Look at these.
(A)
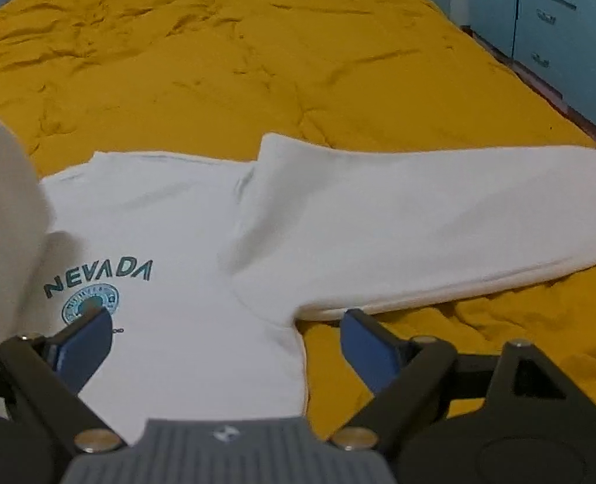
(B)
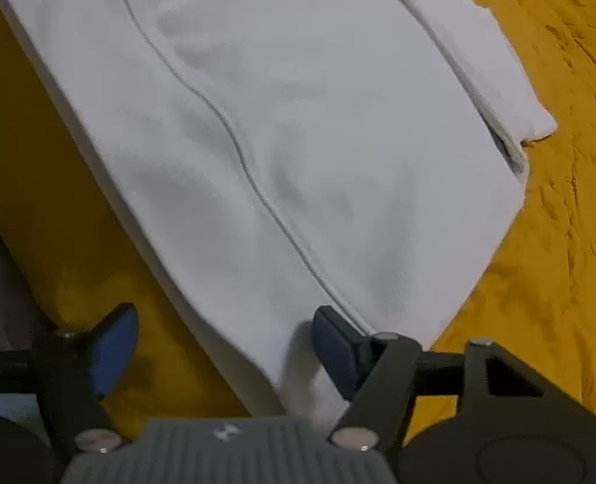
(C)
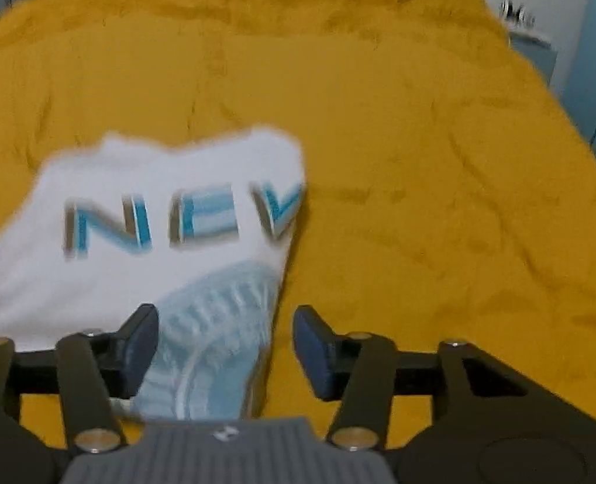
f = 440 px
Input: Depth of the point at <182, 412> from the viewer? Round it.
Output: About 0.22 m
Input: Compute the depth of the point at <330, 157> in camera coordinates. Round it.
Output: About 0.49 m
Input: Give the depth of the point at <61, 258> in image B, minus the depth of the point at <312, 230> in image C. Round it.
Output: -0.21 m
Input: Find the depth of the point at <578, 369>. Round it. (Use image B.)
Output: About 0.35 m
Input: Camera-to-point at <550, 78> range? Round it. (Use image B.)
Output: About 0.66 m
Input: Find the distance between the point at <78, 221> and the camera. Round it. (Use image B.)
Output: About 0.16 m
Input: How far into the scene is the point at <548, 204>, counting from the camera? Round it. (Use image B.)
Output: About 0.42 m
